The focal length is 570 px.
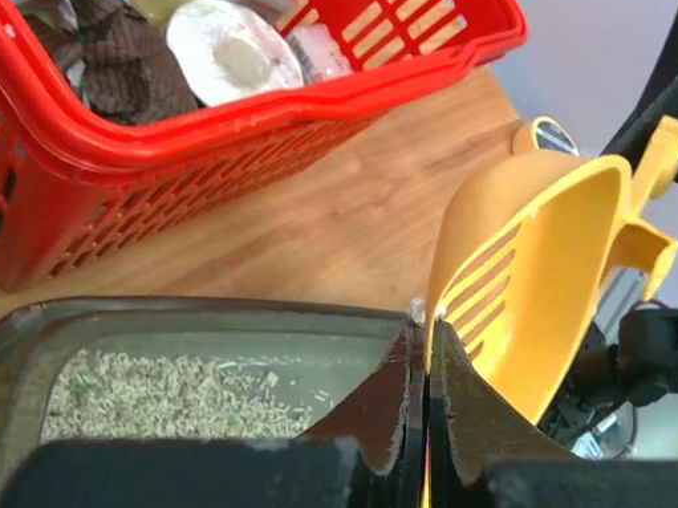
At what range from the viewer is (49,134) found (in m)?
0.176

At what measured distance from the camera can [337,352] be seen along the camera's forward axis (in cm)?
47.4

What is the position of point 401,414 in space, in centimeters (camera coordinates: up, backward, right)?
(-2.4, -8.5, 0.9)

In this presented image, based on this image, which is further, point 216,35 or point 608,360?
point 608,360

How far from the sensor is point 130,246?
42.8cm

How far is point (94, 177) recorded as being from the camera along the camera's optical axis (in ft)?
0.632

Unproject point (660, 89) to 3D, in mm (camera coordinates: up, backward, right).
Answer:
(83, -266, 160)

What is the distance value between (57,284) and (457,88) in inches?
21.23

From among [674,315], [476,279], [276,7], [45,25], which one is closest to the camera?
[476,279]

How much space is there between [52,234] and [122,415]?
0.142 m

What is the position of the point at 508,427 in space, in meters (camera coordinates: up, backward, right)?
(-0.025, -0.078, 0.024)

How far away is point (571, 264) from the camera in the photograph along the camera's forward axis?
0.182 meters

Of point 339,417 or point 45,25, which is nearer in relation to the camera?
point 339,417

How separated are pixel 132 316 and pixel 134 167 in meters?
0.139

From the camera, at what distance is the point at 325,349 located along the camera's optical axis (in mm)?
468

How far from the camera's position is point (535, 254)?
18.4 centimetres

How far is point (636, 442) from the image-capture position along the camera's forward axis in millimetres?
662

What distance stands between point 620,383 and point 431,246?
0.243m

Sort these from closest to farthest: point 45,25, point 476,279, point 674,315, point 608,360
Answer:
point 476,279
point 45,25
point 674,315
point 608,360

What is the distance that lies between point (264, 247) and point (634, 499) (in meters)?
0.464

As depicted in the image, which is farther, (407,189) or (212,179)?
(407,189)

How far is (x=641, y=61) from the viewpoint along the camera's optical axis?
2.366 ft

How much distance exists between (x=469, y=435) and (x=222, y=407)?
1.168ft
